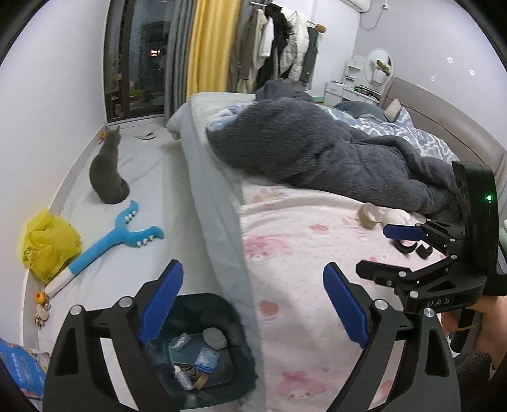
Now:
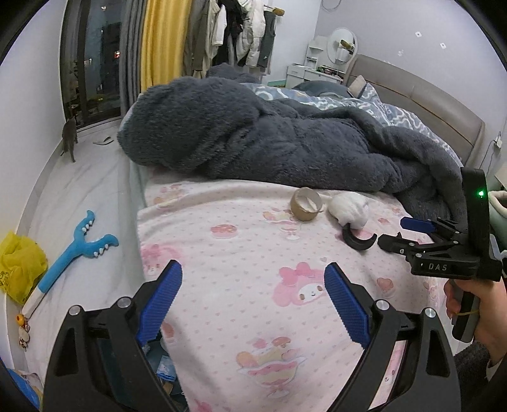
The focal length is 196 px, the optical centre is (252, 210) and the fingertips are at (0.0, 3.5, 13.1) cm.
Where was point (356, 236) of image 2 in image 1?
[402, 243]
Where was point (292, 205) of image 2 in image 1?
[360, 215]
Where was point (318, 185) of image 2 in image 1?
[375, 201]
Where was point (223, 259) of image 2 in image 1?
[322, 250]
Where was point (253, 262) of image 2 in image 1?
[342, 253]
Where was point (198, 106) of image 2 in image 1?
[303, 127]
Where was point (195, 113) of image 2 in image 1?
[300, 132]
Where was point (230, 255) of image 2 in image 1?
[327, 247]
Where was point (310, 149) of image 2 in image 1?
[371, 172]
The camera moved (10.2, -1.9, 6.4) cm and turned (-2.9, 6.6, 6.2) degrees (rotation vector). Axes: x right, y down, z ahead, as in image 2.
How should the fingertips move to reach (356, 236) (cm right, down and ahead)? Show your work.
Match in image 1: (402, 243)
Lens distortion: too large to triangulate
Depth ≈ 25.0 cm
Right of the camera ≈ 15.0 cm
Down from the camera ≈ 3.8 cm
From the fingertips = (right, down, depth) − fingertips = (15.0, 3.8, 25.0) − (0.0, 3.5, 13.1) = (15.0, 0.3, 11.9) cm
Between the fingers? no
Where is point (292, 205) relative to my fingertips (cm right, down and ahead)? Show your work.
Match in image 1: (360, 215)
Lens distortion: too large to triangulate
Depth ≈ 26.9 cm
Right of the camera = (x − centre x) × depth / focal length = (292 − 252) × 26.9 / 196 = 5.5 cm
Down from the camera = (y − centre y) × depth / focal length = (205 − 210) × 26.9 / 196 = -0.7 cm
From the fingertips = (right, down, depth) − fingertips = (5.5, -0.7, 26.9) − (0.0, 3.5, 13.1) = (5.5, -4.2, 13.8) cm
Between the fingers? no
